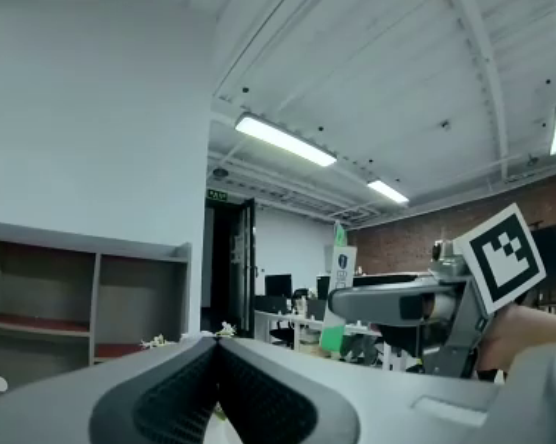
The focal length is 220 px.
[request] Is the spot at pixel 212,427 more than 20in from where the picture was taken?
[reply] no
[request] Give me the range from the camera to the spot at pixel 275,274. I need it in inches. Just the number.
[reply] 153.2
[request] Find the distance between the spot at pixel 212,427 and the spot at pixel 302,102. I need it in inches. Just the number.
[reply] 93.4
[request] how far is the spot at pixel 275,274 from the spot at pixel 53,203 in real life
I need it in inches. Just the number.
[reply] 143.5
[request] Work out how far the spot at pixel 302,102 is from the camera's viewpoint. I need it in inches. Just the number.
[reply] 81.6
